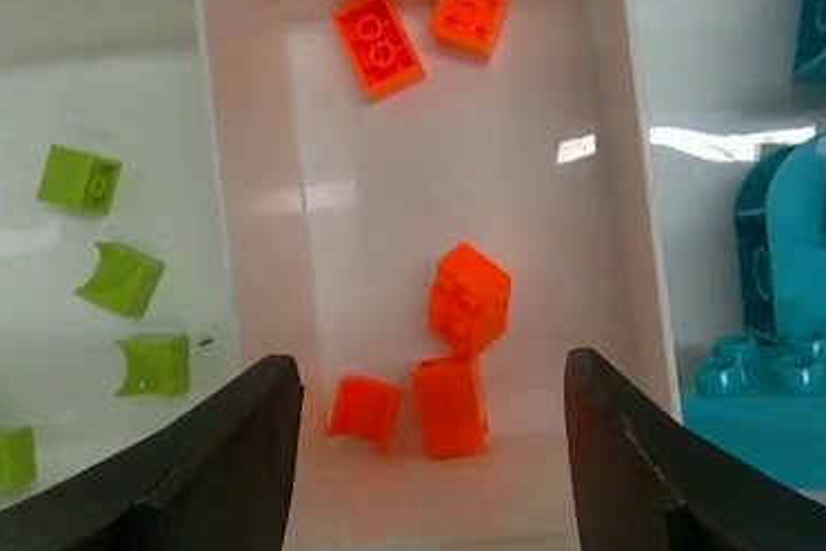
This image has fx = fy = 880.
Input: To drag a cursor across this photo from the green lego located at x=81, y=178 to the small orange-red lego located at x=371, y=29, which way would you move the mouse, right or left?
Output: right
Input: Which side of the green lego located at x=81, y=178 is its near side to the gripper, left or right, as the camera sees it?
Output: right
